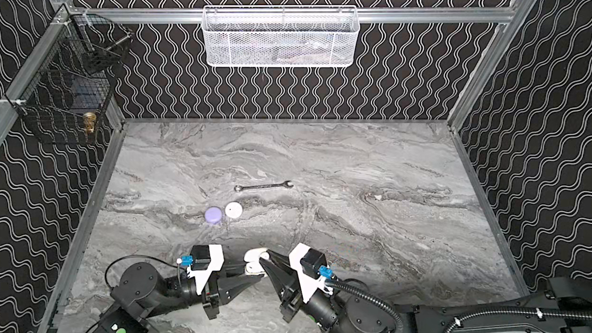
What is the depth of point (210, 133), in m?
1.19
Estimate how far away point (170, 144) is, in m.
1.17
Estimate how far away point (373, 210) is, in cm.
101.7
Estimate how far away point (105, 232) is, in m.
0.97
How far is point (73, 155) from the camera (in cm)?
99.9
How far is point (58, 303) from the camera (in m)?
0.90
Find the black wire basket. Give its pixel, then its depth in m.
(66, 98), 0.949 m
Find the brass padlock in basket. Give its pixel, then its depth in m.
(89, 118), 0.833 m
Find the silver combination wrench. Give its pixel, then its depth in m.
(287, 184), 1.063 m
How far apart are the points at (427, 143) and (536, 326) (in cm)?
79.0
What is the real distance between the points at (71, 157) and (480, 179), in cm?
124.1
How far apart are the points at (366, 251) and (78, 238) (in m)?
0.81
